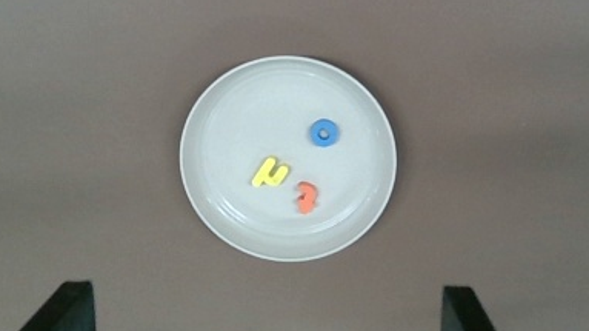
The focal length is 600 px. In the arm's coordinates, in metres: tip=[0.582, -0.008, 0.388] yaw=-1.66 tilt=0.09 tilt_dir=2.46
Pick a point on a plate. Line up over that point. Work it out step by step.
Plate: pixel (286, 145)
Going straight down, the gripper lands at: (318, 68)
Offset right in the picture ≈ -0.031 m
Offset up in the picture ≈ -0.075 m
Picture right, in the arm's axes = (cos(yaw), sin(yaw)) = (cos(-1.66), sin(-1.66)) = (-0.089, -0.996)
Picture up, in the arm's axes = (-sin(yaw), cos(yaw)) = (0.996, -0.089)
Move = offset right · picture right + offset up · picture up = -0.031 · (-0.089, -0.996) + (-0.075) · (0.996, -0.089) = (-0.072, 0.038) m
New position = tip + move = (0.582, -0.008) + (-0.072, 0.038) = (0.510, 0.030) m
Distance to move = √((-0.072)² + 0.038²) = 0.081 m
Already lined up (within 0.02 m)? 0.081 ≥ 0.02, so no
